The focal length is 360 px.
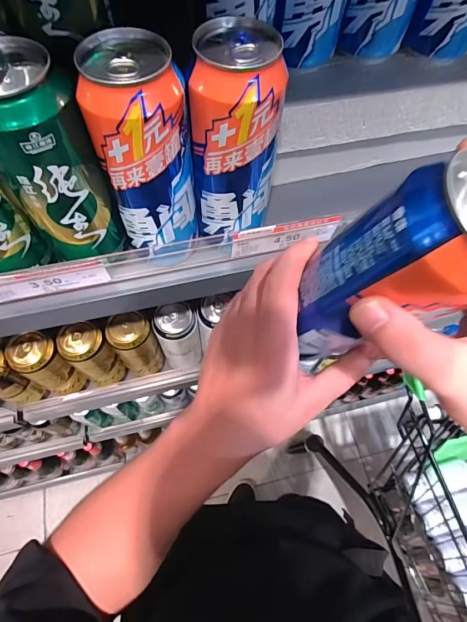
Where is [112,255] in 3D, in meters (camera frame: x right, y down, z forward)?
(-0.103, -0.047, 0.305)

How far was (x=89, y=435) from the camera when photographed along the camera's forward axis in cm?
95.0

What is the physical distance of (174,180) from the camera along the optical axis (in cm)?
25.4

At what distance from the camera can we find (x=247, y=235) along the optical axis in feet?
1.025

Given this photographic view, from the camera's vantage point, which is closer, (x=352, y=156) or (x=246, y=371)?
(x=246, y=371)

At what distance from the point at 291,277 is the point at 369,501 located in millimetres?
1054

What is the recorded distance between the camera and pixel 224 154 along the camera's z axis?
244 millimetres

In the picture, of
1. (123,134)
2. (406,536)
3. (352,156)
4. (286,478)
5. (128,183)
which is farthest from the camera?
(286,478)

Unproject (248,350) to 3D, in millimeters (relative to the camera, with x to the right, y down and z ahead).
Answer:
(10, 26, 232)

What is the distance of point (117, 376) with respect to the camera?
0.608m

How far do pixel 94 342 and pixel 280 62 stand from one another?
0.413 metres

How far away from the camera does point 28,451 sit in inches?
38.48

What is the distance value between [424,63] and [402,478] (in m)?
0.819

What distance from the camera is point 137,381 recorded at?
62.9cm

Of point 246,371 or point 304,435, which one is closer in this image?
point 246,371

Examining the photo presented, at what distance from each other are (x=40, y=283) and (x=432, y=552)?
0.933 metres

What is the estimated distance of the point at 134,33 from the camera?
0.211 metres

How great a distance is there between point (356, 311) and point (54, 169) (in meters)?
0.198

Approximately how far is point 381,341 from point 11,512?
1678 mm

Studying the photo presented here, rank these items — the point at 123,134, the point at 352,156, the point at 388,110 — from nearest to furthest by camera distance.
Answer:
the point at 123,134, the point at 388,110, the point at 352,156

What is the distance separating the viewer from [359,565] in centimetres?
39.8

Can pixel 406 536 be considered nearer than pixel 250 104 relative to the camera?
No

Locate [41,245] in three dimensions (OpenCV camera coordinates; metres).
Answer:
(-0.162, -0.056, 0.302)
